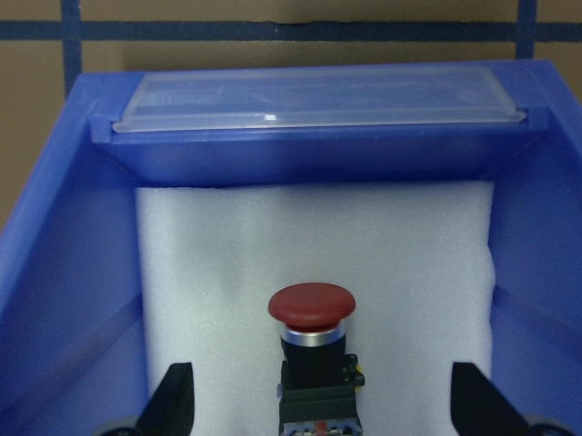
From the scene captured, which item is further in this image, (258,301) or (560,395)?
(258,301)

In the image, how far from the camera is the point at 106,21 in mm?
205

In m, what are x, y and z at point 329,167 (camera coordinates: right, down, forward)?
(0.015, -0.022, 0.187)

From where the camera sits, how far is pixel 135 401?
0.21 meters

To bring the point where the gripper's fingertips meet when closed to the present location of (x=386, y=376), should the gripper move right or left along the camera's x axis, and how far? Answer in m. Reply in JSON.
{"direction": "right", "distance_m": 0.034}

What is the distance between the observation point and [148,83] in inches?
7.23

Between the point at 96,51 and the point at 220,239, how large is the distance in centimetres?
11.2

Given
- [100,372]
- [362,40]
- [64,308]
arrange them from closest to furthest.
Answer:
[64,308], [100,372], [362,40]

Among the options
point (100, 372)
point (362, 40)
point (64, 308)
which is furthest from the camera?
point (362, 40)

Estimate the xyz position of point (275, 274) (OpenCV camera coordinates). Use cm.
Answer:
(-1.0, 2.8, 20.5)

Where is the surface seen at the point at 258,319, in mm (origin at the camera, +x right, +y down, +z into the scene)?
(-18, 51, 208)

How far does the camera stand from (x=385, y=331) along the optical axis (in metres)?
0.21

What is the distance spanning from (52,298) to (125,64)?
0.387ft

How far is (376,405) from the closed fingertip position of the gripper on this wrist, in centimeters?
7.2

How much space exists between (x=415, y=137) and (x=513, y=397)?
5.29 inches

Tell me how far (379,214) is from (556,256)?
2.91 inches

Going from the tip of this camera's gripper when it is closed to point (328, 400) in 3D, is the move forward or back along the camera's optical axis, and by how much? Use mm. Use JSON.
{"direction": "forward", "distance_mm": 20}

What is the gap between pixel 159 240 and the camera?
7.99 inches

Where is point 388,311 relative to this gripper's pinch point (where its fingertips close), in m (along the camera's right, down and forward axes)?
(0.035, -0.012, 0.048)

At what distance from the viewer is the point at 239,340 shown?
0.688ft

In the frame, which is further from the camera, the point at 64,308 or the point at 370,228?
the point at 370,228

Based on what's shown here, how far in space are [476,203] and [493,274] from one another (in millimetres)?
37

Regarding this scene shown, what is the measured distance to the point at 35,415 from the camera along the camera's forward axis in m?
0.15

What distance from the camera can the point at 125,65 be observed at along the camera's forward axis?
20.8cm

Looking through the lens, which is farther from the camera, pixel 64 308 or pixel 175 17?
pixel 175 17

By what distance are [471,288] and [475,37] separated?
124mm

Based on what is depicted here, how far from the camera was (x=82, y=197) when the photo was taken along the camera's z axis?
0.555 ft
